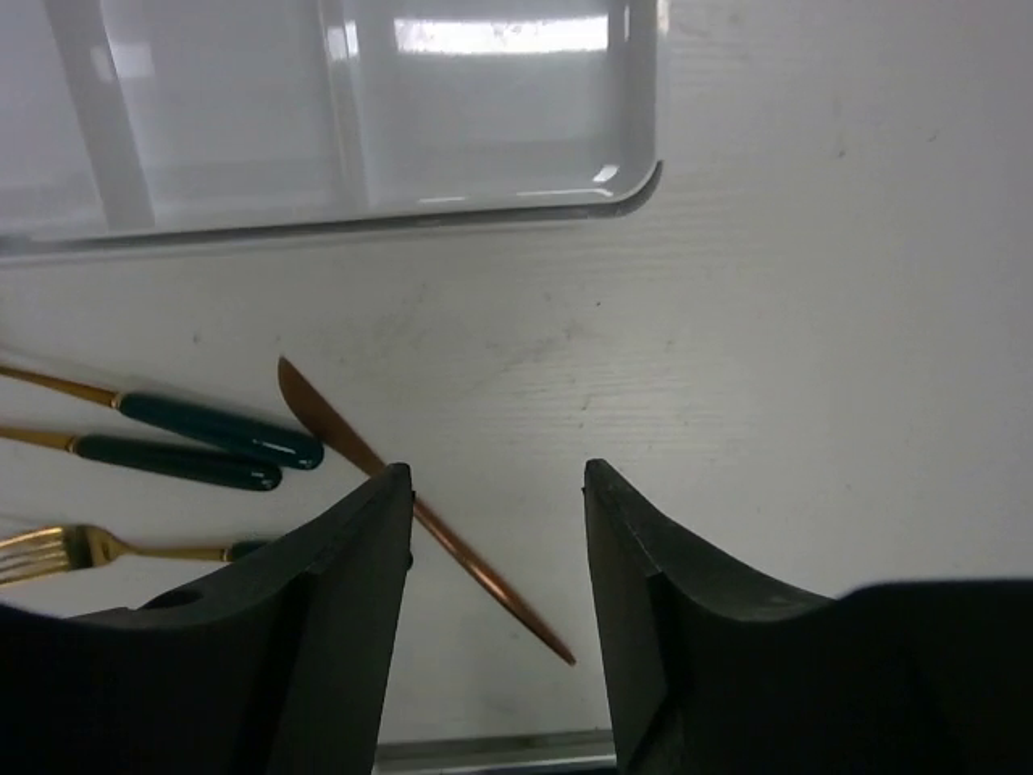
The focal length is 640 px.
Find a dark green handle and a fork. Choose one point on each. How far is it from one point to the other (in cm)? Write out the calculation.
Dark green handle: at (238, 435), depth ≈ 26.7 cm
Fork: at (62, 548), depth ≈ 29.1 cm
Offset across the image ≈ 10.7 cm
Depth offset = 29.1 - 26.7 = 2.4 cm
Distance = sqrt(offset across the image^2 + depth offset^2) = sqrt(10.7^2 + 2.4^2) = 11.0 cm
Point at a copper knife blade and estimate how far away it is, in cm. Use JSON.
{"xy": [310, 407], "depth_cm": 27.3}
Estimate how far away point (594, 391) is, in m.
0.28
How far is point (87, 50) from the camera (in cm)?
21.5
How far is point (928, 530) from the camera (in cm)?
32.0
